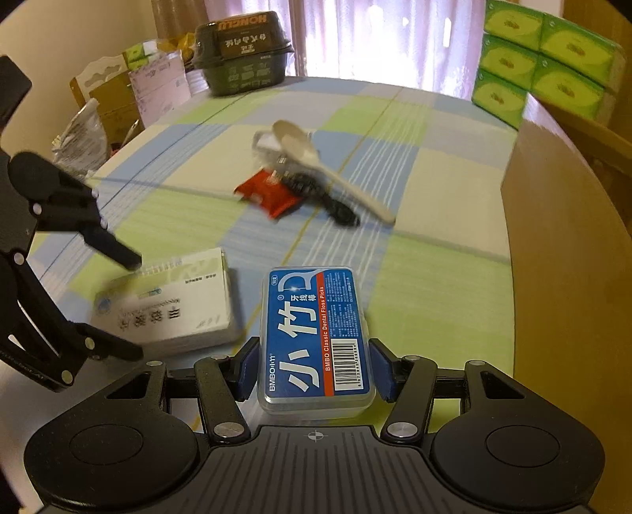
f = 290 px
From the lens, the spot at pixel <430, 146> is about 0.349 m away.
From the lens, the spot at pixel <400, 285> is about 0.219 m away.
From the lens, the spot at pixel <283, 403> is about 0.109 m away.
